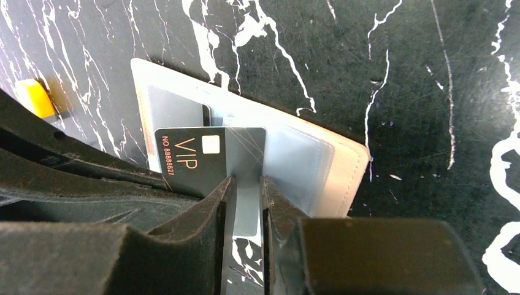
### In a selfie-style mirrored version of this photo, is the holder at pixel x=346, y=178 on the left side?
Options: no | yes
yes

### If only the left half of the picture were blacked out, would the holder at pixel x=346, y=178 be mostly blacked out too?
Options: no | yes
no

